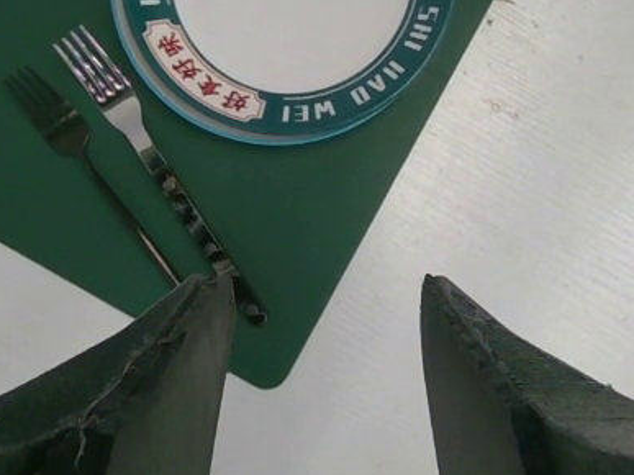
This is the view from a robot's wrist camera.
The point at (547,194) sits 43.7cm from the camera.
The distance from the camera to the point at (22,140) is 44.3cm.
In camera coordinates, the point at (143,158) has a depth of 43.9cm.
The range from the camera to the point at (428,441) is 44.8cm.
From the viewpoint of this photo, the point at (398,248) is 44.1cm away.
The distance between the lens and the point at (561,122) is 43.4cm.
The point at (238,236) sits 44.1cm from the camera.
